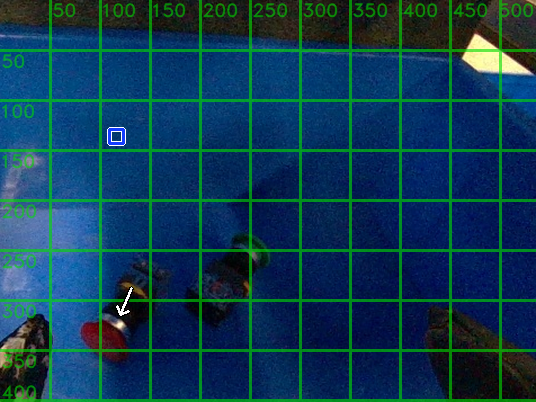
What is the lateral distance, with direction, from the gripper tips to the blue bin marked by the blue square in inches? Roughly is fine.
3 in to the left
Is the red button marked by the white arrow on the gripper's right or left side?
Left
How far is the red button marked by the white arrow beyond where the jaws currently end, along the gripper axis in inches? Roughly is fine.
7 in
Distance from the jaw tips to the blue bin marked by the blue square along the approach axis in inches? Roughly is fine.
11 in
